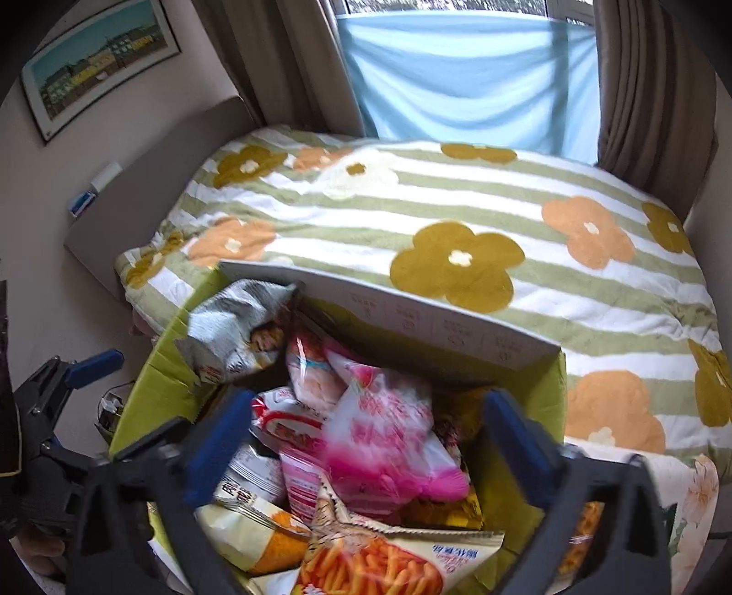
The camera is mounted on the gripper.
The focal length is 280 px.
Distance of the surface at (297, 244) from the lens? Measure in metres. Roughly 0.693 metres from the viewpoint.
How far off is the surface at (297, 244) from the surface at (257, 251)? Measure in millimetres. Roughly 124 millimetres.
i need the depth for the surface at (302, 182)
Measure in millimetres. Estimated at 866 millimetres.
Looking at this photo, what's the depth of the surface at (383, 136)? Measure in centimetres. About 114.8 centimetres.
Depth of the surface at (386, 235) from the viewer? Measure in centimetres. Looks like 64.2 centimetres.
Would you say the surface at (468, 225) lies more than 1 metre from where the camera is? no
